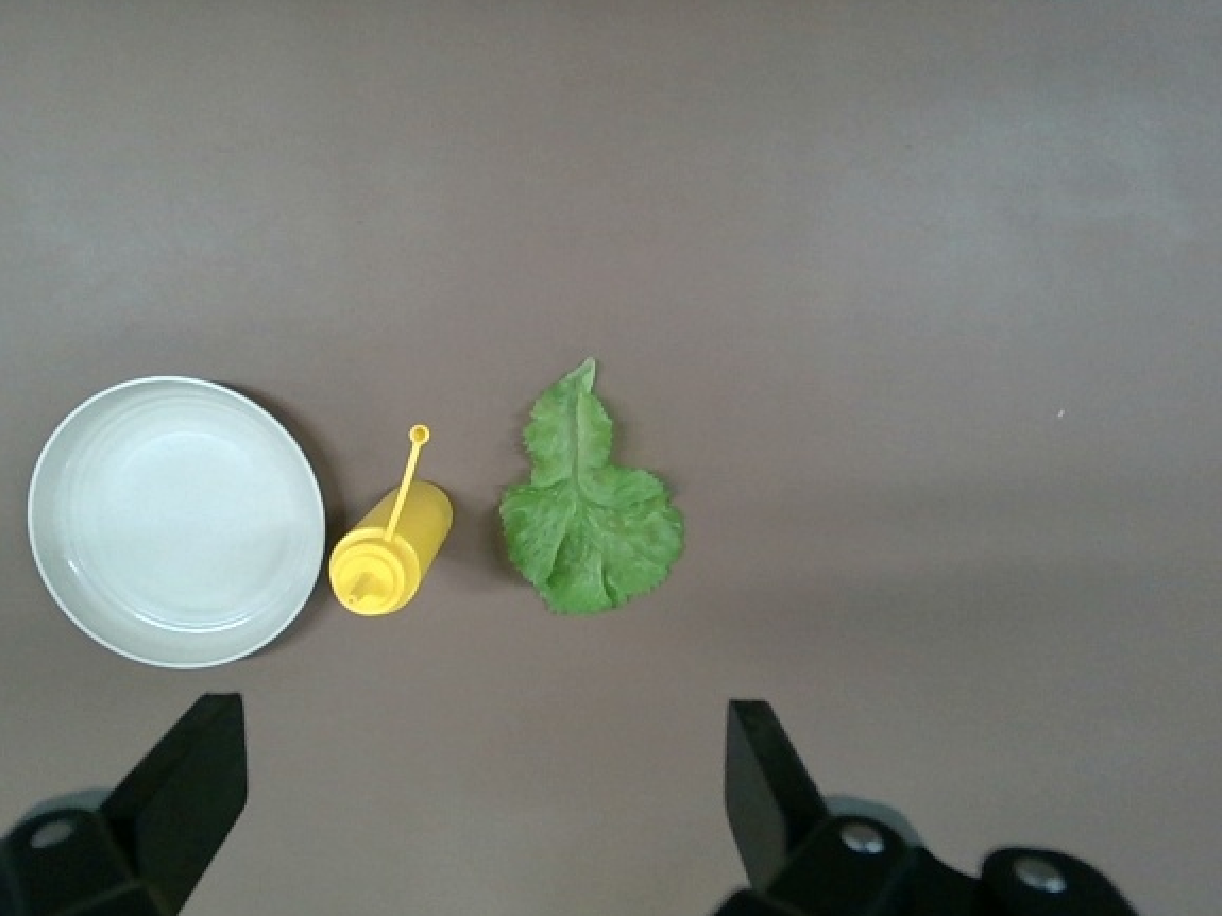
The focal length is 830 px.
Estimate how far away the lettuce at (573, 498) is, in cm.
56.4
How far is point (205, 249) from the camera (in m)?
0.544
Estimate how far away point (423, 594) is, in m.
0.571
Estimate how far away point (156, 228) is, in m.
0.543
